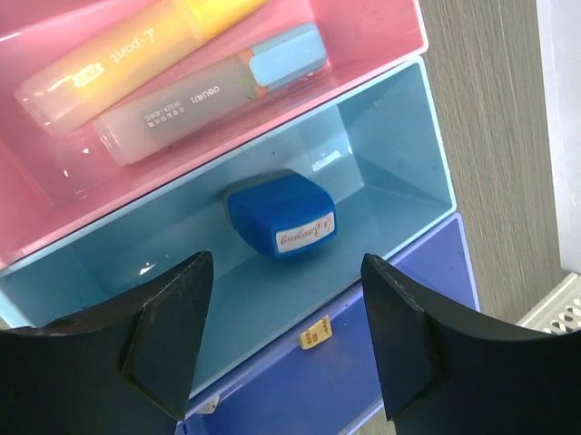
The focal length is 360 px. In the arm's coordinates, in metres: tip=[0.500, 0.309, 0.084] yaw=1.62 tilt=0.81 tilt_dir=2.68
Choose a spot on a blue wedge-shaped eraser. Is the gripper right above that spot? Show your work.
Blue wedge-shaped eraser: pixel (280, 217)
Spot straight below the gripper: (272, 251)
Gap right in the picture ≈ 0.004 m
Gap up in the picture ≈ 0.015 m
Picture right, in the arm's axes = (cos(yaw), sin(yaw)) = (cos(1.62), sin(1.62)) = (-0.049, 0.999)
Picture up, in the arm's axes = (-sin(yaw), cos(yaw)) = (-0.999, -0.049)
Move = gap right × picture right + gap up × picture up = 0.004 × (-0.049, 0.999) + 0.015 × (-0.999, -0.049) = (-0.015, 0.003) m
Goal = tip + move = (0.500, 0.309) + (-0.015, 0.003) = (0.485, 0.312) m
Distance to move = √((-0.015)² + 0.003²) = 0.015 m
Lined up (within 0.02 m)? 0.015 < 0.02, so yes
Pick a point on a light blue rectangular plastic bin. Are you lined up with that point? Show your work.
Light blue rectangular plastic bin: pixel (399, 135)
Spot straight below the gripper: (272, 251)
Gap right in the picture ≈ 0.066 m
Gap up in the picture ≈ 0.053 m
Picture right, in the arm's axes = (cos(yaw), sin(yaw)) = (cos(1.62), sin(1.62)) = (-0.049, 0.999)
Picture up, in the arm's axes = (-sin(yaw), cos(yaw)) = (-0.999, -0.049)
Move = gap right × picture right + gap up × picture up = 0.066 × (-0.049, 0.999) + 0.053 × (-0.999, -0.049) = (-0.056, 0.063) m
Goal = tip + move = (0.500, 0.309) + (-0.056, 0.063) = (0.444, 0.372) m
Distance to move = √((-0.056)² + 0.063²) = 0.084 m
Lined up (within 0.02 m)? 0.084 ≥ 0.02, so no
